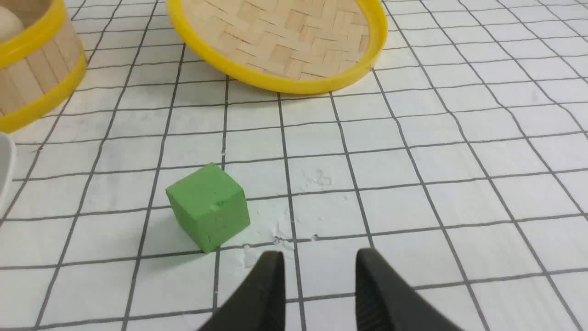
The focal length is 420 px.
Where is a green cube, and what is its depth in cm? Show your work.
Pixel: (209, 207)
Opposite edges: (188, 175), (233, 236)
Span in pixels = sqrt((233 - 188)**2 + (236 - 175)**2) = 76 px
Real span ~ 4.7 cm
Depth = focal length * real span / span in pixels = 420 * 4.7 / 76 = 26.0 cm
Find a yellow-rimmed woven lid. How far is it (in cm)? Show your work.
Pixel: (280, 37)
Opposite edges: (190, 47), (383, 47)
Span in pixels = 383 - 190 = 193 px
Real span ~ 18.7 cm
Depth = focal length * real span / span in pixels = 420 * 18.7 / 193 = 40.7 cm
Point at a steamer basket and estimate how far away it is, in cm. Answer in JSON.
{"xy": [42, 69], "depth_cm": 35.7}
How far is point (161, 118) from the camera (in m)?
0.361
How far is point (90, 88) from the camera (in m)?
0.399
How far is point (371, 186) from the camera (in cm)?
29.6
